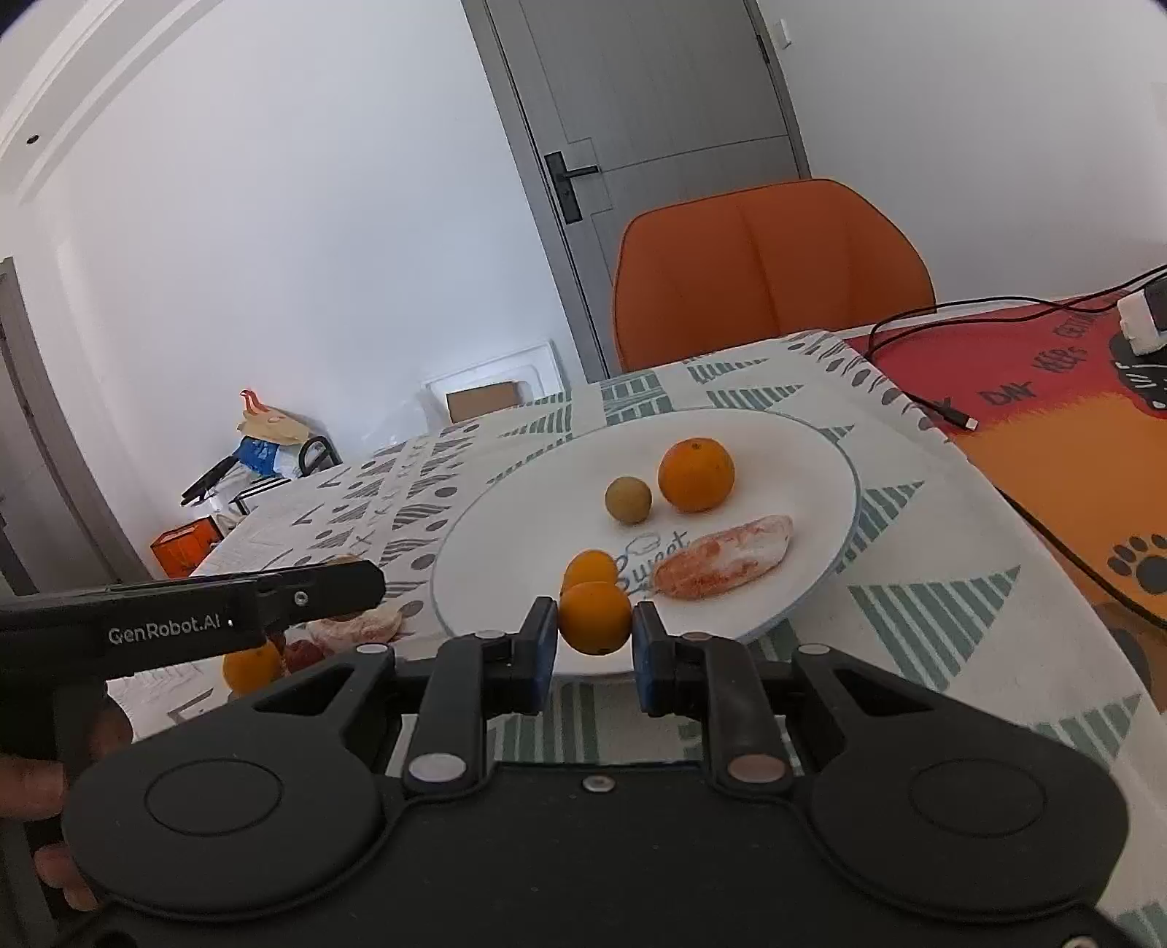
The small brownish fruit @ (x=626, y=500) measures 3 cm across.
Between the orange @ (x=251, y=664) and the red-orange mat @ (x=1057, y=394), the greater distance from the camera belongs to the red-orange mat.
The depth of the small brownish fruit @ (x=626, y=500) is 30 cm.
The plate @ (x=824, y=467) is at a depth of 24 cm.
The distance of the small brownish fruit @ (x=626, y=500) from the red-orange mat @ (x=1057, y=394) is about 33 cm.
